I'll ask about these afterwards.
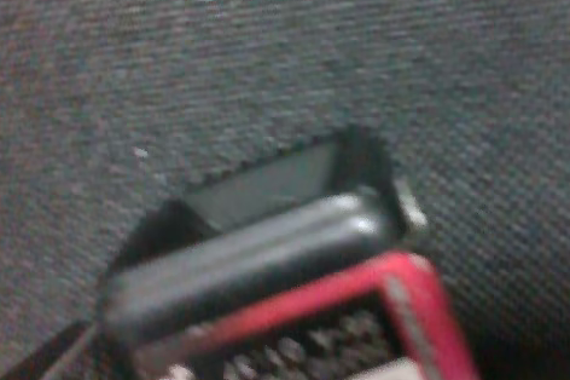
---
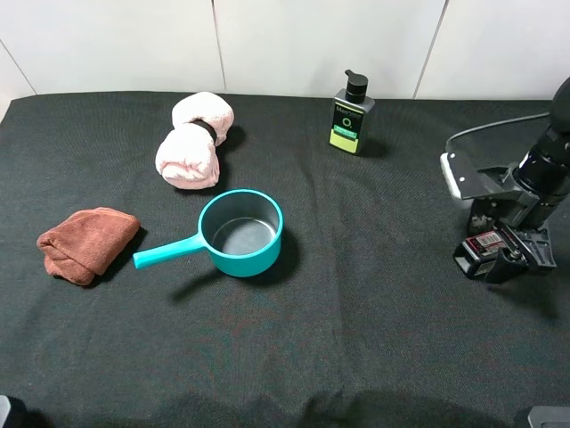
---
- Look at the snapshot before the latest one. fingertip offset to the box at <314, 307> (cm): 1 to the left, 3 up and 3 back
